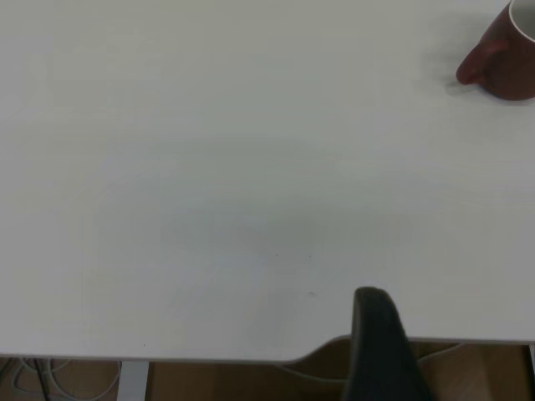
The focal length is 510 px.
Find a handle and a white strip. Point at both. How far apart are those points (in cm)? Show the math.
Handle: at (471, 68), depth ~ 56.8 cm
White strip: at (132, 380), depth ~ 115.1 cm
Offset across the image ~ 75.7 cm
Depth offset = 115.1 - 56.8 = 58.3 cm
Total distance = sqrt(offset across the image**2 + depth offset**2) = sqrt(75.7**2 + 58.3**2) = 95.5 cm
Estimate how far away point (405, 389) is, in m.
0.084
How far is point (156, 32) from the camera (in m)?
0.607
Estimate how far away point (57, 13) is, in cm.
60.9
